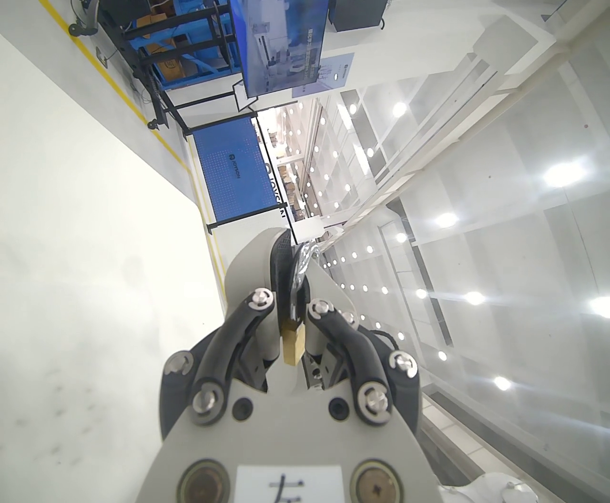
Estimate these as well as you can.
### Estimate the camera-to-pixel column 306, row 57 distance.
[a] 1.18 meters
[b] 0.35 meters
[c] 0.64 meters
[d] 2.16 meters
d

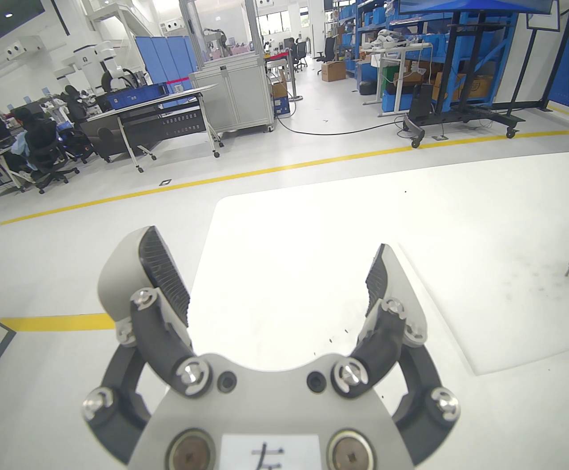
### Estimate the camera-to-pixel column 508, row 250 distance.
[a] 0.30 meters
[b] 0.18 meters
a

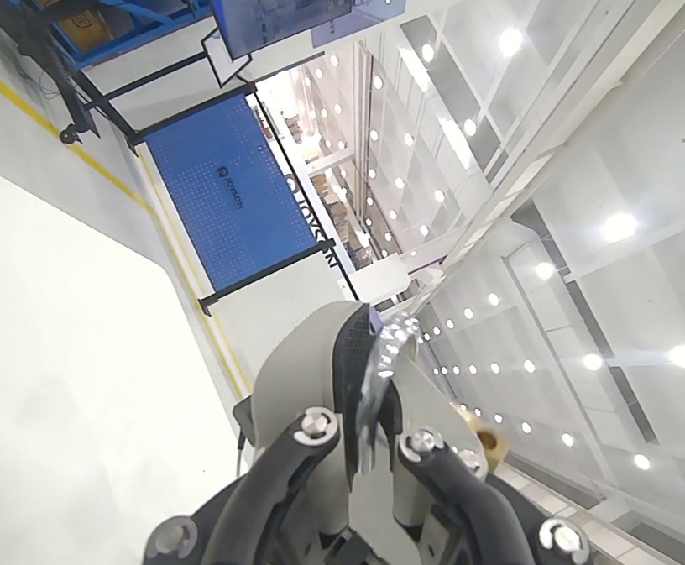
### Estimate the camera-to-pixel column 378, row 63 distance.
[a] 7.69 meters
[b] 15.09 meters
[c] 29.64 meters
a

